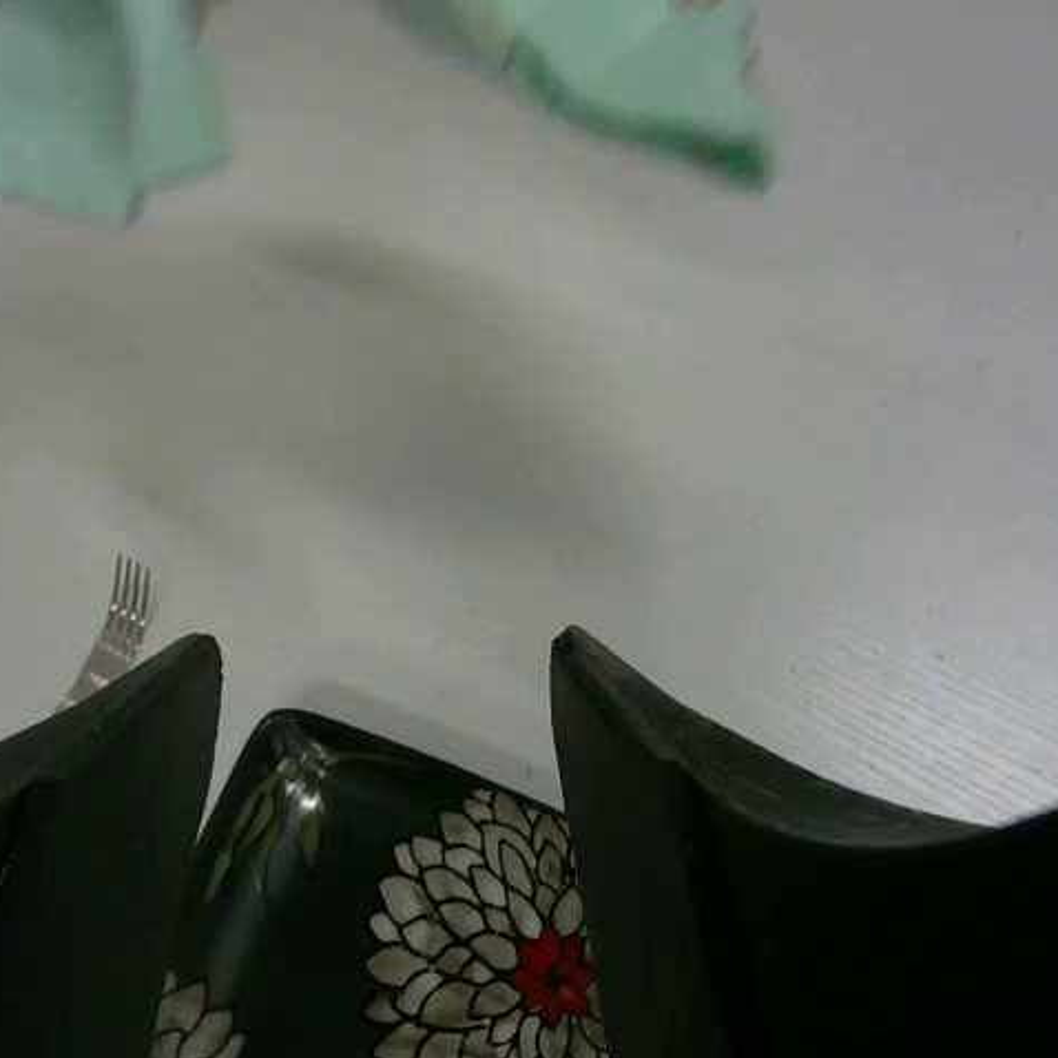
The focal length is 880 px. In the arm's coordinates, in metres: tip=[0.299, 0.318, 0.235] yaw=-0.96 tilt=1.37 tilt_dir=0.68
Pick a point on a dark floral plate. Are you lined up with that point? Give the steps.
Dark floral plate: at (381, 906)
Spot straight below the gripper: (574, 836)
Error right in the image ≈ -0.073 m
Error up in the image ≈ -0.022 m
Image right, in the arm's axes = (cos(yaw), sin(yaw)) = (cos(-0.96), sin(-0.96)) = (0.574, -0.819)
Image up, in the arm's axes = (-sin(yaw), cos(yaw)) = (0.819, 0.574)
Move = error right * image right + error up * image up = -0.073 * (0.574, -0.819) + (-0.022) * (0.819, 0.574) = (-0.060, 0.047) m
New position = tip + move = (0.299, 0.318) + (-0.060, 0.047) = (0.239, 0.365) m
Length of the move = sqrt((-0.060)^2 + 0.047^2) = 0.076 m
Lined up (within 0.02 m)? 0.076 >= 0.02, so no
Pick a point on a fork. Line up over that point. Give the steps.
Fork: at (116, 647)
Spot straight below the gripper: (574, 836)
Error right in the image ≈ -0.209 m
Error up in the image ≈ 0.097 m
Image right, in the arm's axes = (cos(yaw), sin(yaw)) = (cos(-0.96), sin(-0.96)) = (0.574, -0.819)
Image up, in the arm's axes = (-sin(yaw), cos(yaw)) = (0.819, 0.574)
Move = error right * image right + error up * image up = -0.209 * (0.574, -0.819) + 0.097 * (0.819, 0.574) = (-0.041, 0.227) m
New position = tip + move = (0.299, 0.318) + (-0.041, 0.227) = (0.258, 0.545) m
Length of the move = sqrt((-0.041)^2 + 0.227^2) = 0.231 m
Lined up before moving (within 0.02 m)? 0.231 >= 0.02, so no
